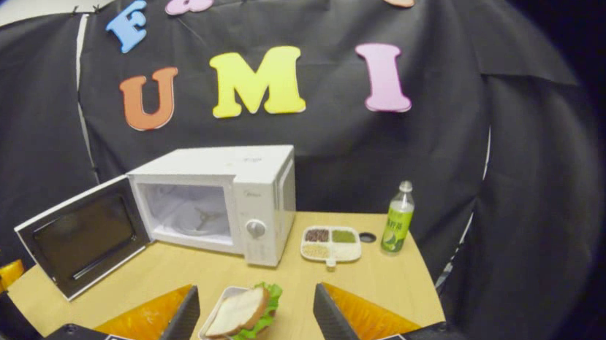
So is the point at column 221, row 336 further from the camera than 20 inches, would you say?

No

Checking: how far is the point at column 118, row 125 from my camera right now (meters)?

0.846 meters

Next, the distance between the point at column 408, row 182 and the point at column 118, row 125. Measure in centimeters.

119.2 centimeters

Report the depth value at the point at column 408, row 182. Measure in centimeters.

52.4 centimeters

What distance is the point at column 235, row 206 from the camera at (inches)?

19.0 inches

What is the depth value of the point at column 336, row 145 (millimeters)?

845 millimeters

